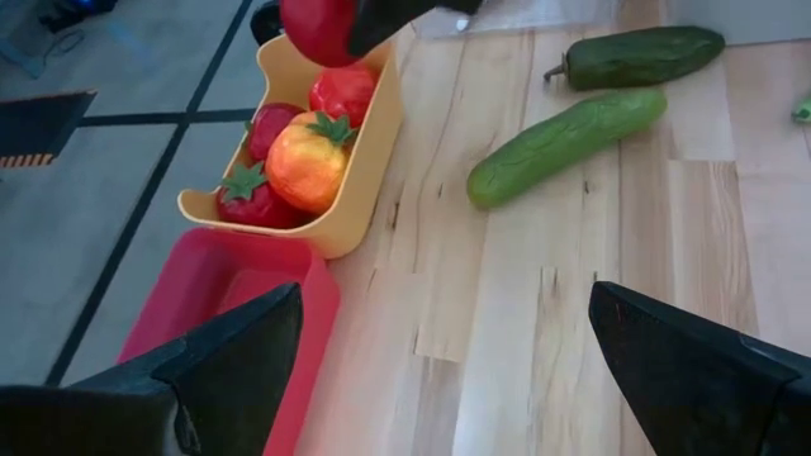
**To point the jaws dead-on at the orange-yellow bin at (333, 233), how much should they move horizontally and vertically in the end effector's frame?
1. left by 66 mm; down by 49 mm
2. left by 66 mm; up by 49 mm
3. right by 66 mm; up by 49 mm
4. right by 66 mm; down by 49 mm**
1

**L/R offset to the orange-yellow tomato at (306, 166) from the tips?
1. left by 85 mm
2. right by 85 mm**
1

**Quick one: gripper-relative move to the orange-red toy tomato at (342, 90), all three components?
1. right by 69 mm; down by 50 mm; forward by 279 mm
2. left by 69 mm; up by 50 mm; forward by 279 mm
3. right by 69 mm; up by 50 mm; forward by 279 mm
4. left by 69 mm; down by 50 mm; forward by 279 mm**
2

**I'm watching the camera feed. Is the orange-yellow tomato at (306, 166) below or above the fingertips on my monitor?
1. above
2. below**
1

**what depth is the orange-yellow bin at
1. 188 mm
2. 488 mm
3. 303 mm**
3

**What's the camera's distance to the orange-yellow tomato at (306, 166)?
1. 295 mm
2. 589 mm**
1

